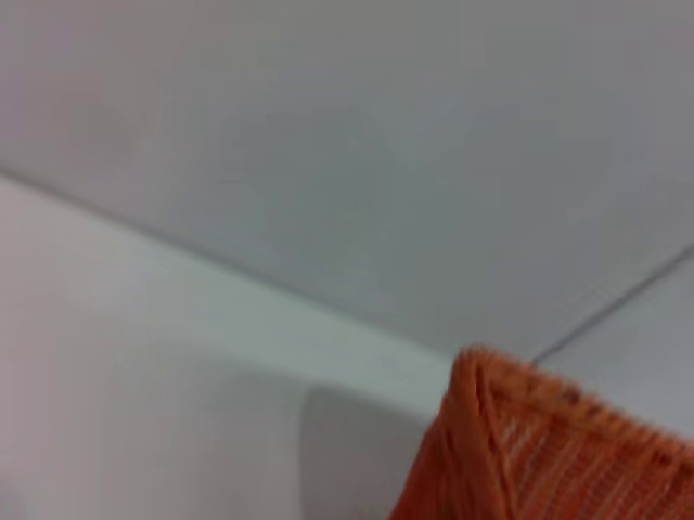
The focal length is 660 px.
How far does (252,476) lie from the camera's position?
0.289m

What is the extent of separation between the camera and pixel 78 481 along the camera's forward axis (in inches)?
9.37

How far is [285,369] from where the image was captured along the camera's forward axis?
34.5 centimetres

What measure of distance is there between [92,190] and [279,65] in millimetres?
110

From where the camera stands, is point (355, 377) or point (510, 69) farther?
point (355, 377)

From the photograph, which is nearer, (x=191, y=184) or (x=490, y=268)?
(x=191, y=184)

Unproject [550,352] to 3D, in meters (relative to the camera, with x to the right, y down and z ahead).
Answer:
(0.148, 0.063, 0.466)

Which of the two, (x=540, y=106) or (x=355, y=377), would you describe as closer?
(x=540, y=106)

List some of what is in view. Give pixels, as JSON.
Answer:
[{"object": "basket", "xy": [521, 444]}]

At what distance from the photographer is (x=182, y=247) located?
34.6 centimetres

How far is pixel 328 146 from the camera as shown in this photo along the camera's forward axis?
31.2cm

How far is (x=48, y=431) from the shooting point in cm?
24.2

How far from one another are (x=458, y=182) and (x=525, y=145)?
37 millimetres

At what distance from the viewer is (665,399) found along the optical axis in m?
0.530

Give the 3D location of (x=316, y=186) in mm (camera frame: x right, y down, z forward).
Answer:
(-12, -38, 330)

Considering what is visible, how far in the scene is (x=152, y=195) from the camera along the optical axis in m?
0.322

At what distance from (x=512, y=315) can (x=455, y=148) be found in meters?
0.150

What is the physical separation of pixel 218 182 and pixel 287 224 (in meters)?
0.045
